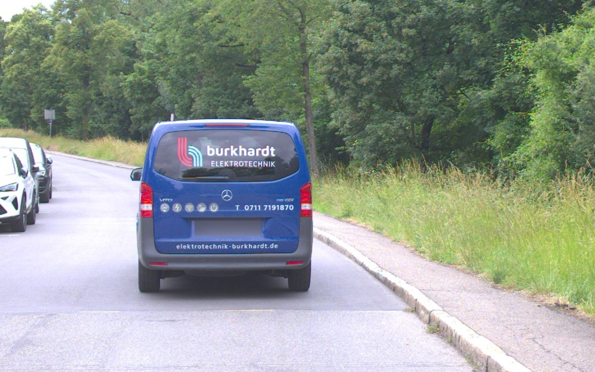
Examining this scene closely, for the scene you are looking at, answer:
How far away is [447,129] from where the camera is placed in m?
48.1

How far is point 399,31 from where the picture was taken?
4034 centimetres

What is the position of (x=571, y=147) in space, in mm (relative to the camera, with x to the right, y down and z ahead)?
(4615, -647, 24372)

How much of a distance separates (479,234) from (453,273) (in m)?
1.30

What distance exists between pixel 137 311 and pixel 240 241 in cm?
129

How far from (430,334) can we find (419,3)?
1133 inches

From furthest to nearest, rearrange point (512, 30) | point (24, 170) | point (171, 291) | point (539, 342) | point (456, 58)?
point (456, 58) > point (512, 30) > point (24, 170) > point (171, 291) > point (539, 342)

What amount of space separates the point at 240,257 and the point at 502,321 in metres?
3.10

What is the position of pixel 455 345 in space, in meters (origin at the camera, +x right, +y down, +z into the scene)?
(1.29, 1.29, 11.83)

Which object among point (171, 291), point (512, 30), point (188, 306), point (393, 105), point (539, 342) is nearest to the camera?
point (539, 342)

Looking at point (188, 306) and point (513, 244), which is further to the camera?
point (513, 244)

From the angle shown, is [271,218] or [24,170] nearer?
[271,218]

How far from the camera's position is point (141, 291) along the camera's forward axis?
608 inches

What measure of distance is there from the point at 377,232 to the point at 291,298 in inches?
406

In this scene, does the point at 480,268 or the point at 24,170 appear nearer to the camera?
the point at 480,268

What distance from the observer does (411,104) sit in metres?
42.6

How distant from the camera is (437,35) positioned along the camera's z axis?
40491mm

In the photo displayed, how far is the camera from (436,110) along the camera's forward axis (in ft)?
132

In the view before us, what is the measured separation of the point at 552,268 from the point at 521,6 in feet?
74.0

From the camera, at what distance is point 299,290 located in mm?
15618

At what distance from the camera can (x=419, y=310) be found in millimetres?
14148

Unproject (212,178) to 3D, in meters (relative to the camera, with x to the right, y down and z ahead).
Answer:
(-0.85, -0.07, 14.48)

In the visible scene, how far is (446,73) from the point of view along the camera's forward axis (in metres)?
40.6
